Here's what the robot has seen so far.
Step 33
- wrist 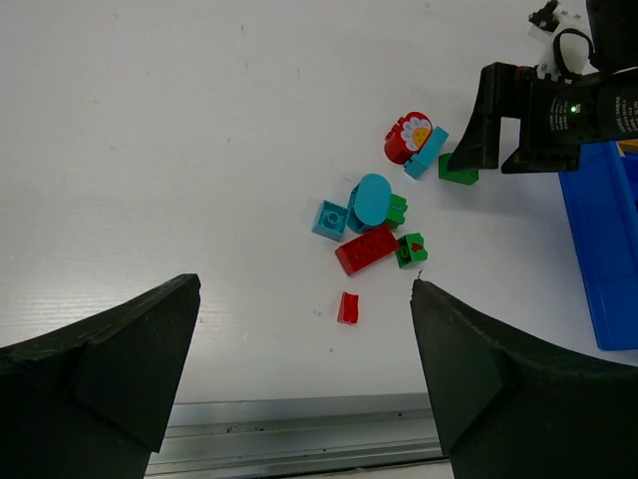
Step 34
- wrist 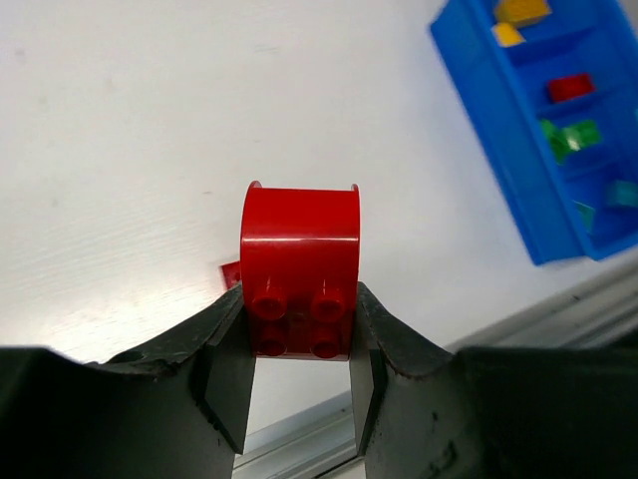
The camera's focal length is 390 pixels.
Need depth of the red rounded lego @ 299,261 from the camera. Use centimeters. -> around 10.6 cm
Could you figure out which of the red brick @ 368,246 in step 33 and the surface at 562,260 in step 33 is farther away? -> the surface at 562,260 in step 33
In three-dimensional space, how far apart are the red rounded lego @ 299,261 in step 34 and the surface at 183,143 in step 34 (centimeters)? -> around 34.8 cm
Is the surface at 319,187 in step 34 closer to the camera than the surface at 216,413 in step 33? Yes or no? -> no
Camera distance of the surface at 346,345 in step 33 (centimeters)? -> around 40.5 cm
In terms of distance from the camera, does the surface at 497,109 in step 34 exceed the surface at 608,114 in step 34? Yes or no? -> no
